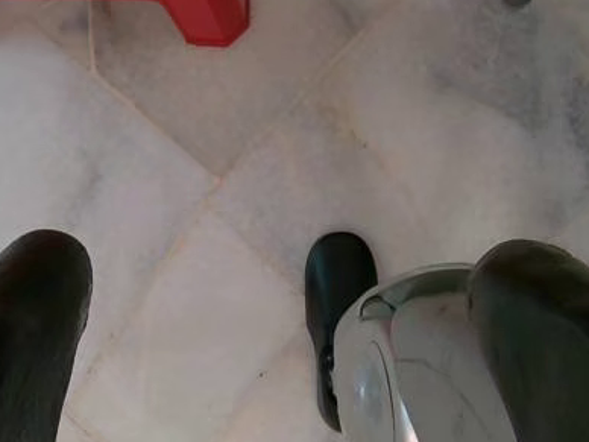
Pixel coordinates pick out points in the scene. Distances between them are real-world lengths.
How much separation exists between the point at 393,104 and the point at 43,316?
1.902 ft

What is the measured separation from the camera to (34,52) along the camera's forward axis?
0.61 m

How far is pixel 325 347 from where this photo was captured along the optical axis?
564 millimetres

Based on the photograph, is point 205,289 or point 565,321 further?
point 205,289

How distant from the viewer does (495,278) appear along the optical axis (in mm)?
98

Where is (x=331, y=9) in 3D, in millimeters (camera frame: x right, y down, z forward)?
(36, -210, 625)

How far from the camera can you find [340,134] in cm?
62.4

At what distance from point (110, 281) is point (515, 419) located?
55.9 cm

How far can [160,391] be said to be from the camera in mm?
608

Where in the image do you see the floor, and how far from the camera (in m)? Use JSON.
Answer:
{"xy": [201, 189], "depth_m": 0.618}

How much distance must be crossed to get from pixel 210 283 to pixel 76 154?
0.19 metres

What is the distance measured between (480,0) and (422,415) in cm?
51.4

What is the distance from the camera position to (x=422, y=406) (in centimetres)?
22.2

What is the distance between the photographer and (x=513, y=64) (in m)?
0.63

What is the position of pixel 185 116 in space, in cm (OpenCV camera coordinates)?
(-11.0, -10.5, 61.6)

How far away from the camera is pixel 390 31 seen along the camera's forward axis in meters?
0.63

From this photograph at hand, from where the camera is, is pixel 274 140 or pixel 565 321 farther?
pixel 274 140
